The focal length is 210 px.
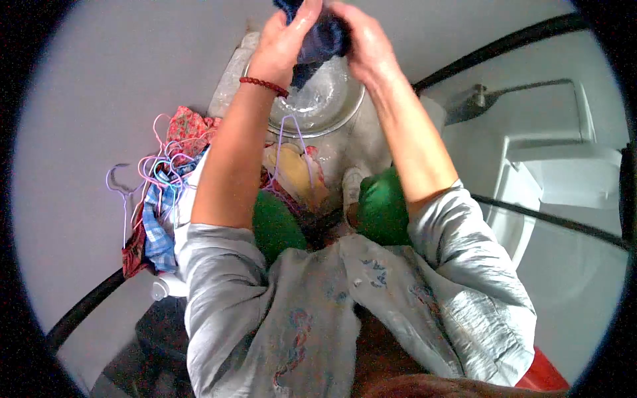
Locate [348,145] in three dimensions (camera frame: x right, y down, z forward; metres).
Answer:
(0.086, -0.176, 0.728)

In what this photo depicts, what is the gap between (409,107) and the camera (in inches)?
8.06

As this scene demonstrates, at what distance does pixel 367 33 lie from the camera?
0.517 ft

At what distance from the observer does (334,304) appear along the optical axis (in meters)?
0.193

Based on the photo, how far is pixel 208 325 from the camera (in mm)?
128

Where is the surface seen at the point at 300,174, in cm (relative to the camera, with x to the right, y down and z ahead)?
(-7.7, -6.2, 64.3)

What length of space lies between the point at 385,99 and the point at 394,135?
0.047 metres

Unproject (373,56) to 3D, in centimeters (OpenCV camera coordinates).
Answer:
(5.1, -14.5, 17.5)

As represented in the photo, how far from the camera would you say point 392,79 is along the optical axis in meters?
0.190

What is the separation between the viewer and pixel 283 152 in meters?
0.634

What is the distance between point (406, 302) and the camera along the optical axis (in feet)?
0.591

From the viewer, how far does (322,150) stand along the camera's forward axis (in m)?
0.707

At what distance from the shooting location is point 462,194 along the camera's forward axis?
21.8 centimetres
